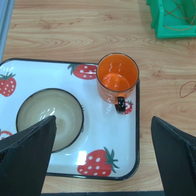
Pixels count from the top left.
Query: Do I correct left or right to get aligned with the bowl at <63, 125>?
Result: Left
Query: If the gripper were to line up with the orange mug at <117, 77>, would it shift left or right?
Result: Right
Query: fingertips to the orange mug at <117, 77>, forward component along the tool axis only?
Result: About 0.243 m
Query: Give the along-axis distance from the fingertip plane to the strawberry-print tray at <108, 143>.
Result: About 0.097 m
